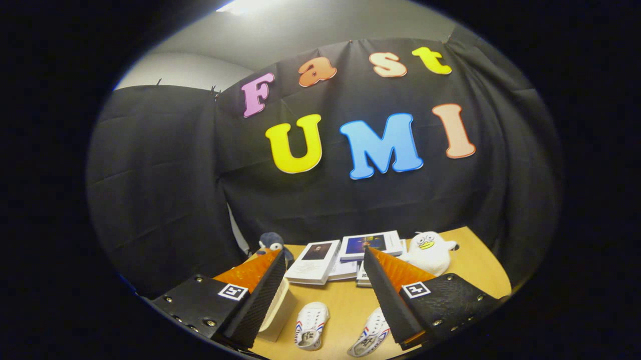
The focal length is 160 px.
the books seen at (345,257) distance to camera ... 56 cm
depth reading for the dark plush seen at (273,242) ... 60 cm
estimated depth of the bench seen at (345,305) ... 39 cm
